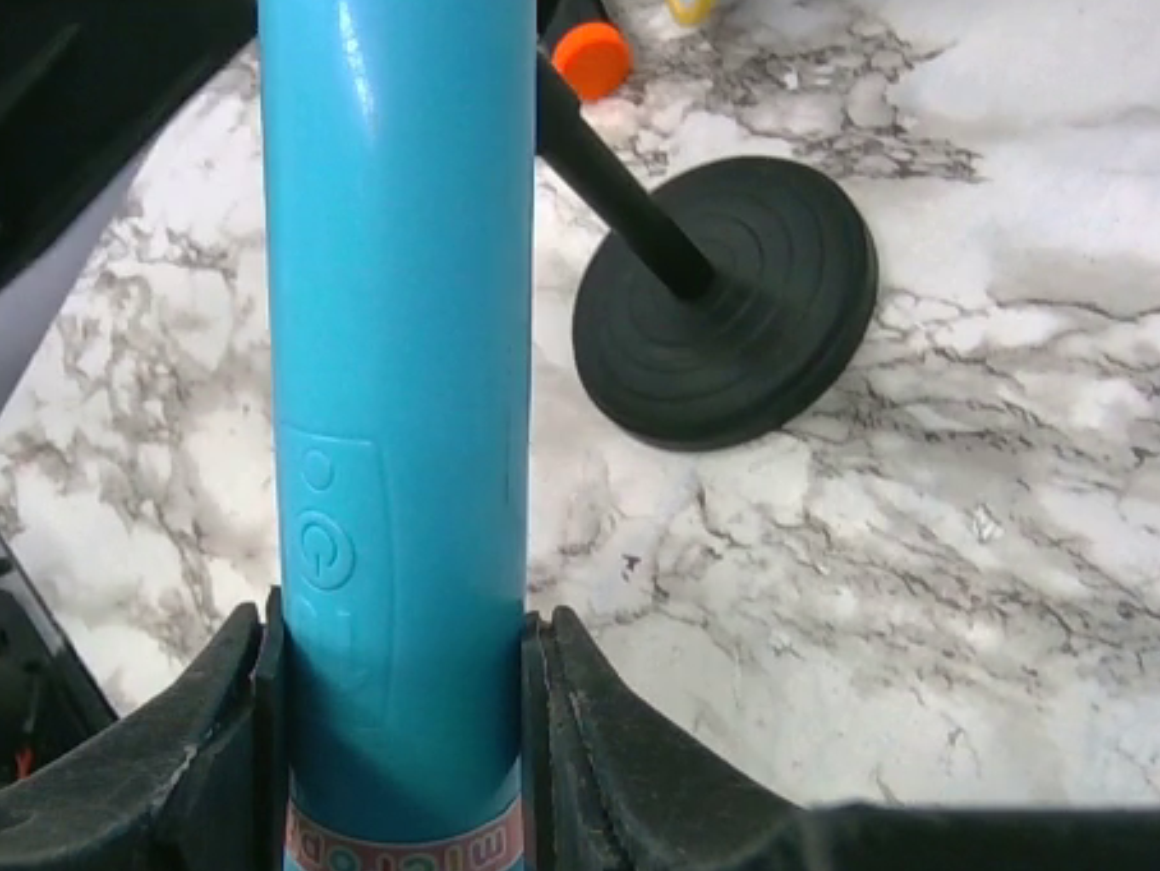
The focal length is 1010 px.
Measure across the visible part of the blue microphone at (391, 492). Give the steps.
Actual size ≈ 3.1 cm
Opposite edges: (276, 493), (526, 492)
Apparent size = √((526 − 276)² + (493 − 492)²) = 250 px
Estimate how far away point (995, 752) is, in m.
0.268
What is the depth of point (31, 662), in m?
0.561
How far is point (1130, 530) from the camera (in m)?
0.264
